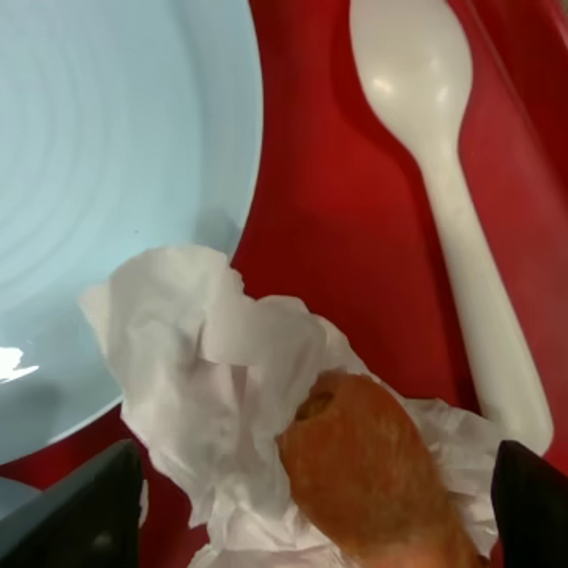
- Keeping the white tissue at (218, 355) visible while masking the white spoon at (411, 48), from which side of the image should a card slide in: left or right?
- Right.
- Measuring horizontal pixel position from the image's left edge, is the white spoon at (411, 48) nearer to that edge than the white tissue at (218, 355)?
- No.
